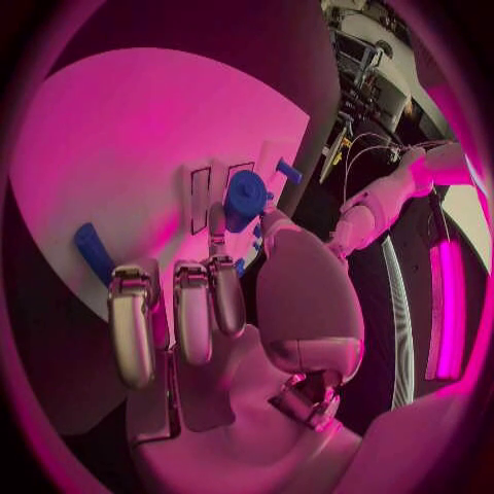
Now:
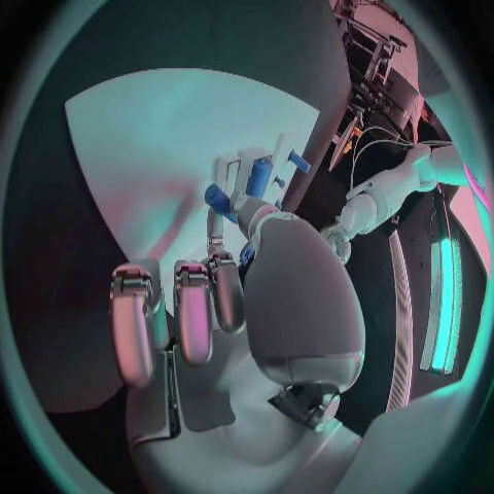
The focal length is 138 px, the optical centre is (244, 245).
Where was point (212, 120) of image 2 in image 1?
[169, 118]
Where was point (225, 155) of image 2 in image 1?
[192, 162]
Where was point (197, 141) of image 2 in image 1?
[149, 146]
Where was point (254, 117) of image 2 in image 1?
[230, 115]
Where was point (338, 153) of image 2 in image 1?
[328, 165]
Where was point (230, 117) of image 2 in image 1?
[194, 114]
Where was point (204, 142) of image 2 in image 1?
[160, 147]
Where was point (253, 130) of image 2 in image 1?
[229, 131]
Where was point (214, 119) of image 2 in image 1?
[172, 116]
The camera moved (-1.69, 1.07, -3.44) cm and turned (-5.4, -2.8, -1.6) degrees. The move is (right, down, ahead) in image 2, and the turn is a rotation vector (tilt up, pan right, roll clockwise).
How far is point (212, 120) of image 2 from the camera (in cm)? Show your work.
Same point in image 1: (169, 118)
Lens distortion: too large to triangulate
Depth ≈ 9.8 cm
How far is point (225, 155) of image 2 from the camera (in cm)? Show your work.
Same point in image 1: (192, 162)
Lens distortion: too large to triangulate
Depth ≈ 13.3 cm
